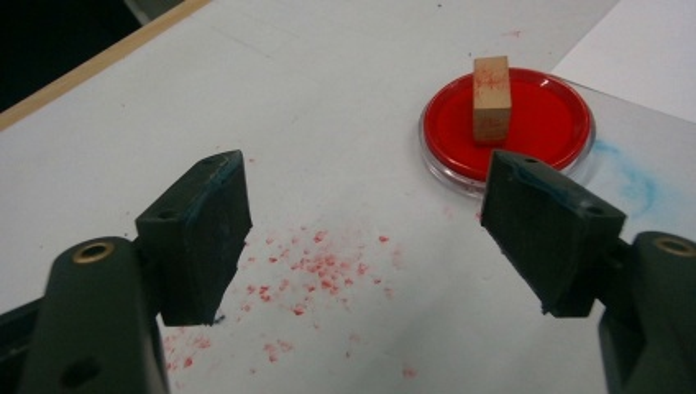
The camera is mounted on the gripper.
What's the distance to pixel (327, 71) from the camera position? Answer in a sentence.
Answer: Its depth is about 256 mm.
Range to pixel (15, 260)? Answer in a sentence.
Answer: Pixel (15, 260) sits about 218 mm away.
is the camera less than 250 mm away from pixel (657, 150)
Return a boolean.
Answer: true
